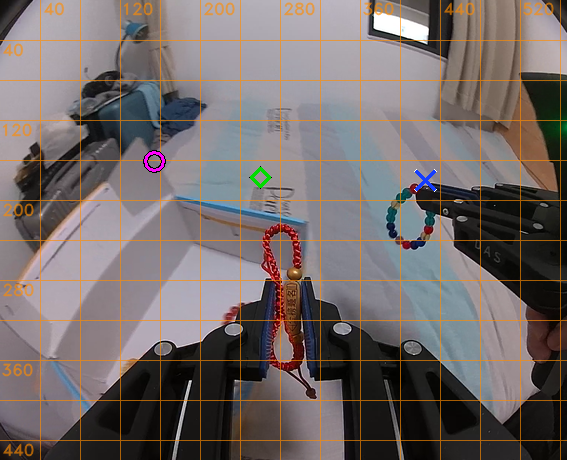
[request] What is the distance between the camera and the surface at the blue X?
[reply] around 0.623 m
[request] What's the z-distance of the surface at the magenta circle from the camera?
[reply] around 0.320 m
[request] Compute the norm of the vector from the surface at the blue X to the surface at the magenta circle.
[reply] around 0.736 m
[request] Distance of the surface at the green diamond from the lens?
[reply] around 0.611 m
